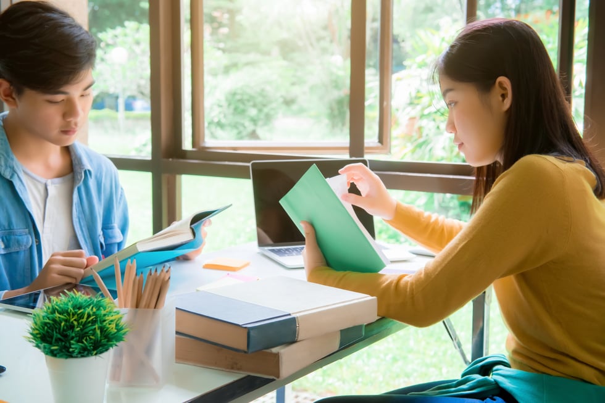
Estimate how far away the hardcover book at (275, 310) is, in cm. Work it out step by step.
Opposite edges: (175, 330), (375, 297)
True size across the line of sight ≈ 31.4 cm
Size in the image = √((375 − 175)² + (330 − 297)²) = 203 px
Focal length ≈ 600 px
Depth = focal length × true size ÷ size in the image = 600 × 31.4 ÷ 203 = 92.8 cm
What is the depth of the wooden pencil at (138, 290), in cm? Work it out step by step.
Opposite edges: (140, 274), (138, 308)
True size across the line of sight ≈ 5.0 cm
Size in the image = √((140 − 138)² + (308 − 274)²) = 34 px
Depth = focal length × true size ÷ size in the image = 600 × 5.0 ÷ 34 = 88.2 cm
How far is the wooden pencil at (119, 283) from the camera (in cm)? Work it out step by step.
Opposite edges: (115, 258), (120, 308)
True size across the line of sight ≈ 7.9 cm
Size in the image = √((120 − 115)² + (308 − 258)²) = 50 px
Depth = focal length × true size ÷ size in the image = 600 × 7.9 ÷ 50 = 94.8 cm
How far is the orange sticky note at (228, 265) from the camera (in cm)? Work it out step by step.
Opposite edges: (204, 263), (247, 266)
True size across the line of sight ≈ 11.5 cm
Size in the image = √((247 − 204)² + (266 − 263)²) = 43 px
Depth = focal length × true size ÷ size in the image = 600 × 11.5 ÷ 43 = 160.5 cm
